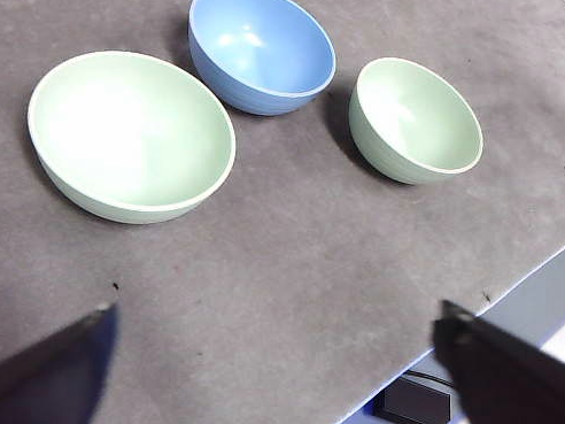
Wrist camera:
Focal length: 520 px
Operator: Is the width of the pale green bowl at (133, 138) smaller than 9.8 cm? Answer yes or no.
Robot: no
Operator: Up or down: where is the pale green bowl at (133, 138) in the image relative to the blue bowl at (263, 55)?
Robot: down
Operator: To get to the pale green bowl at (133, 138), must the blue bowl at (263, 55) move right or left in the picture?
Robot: left
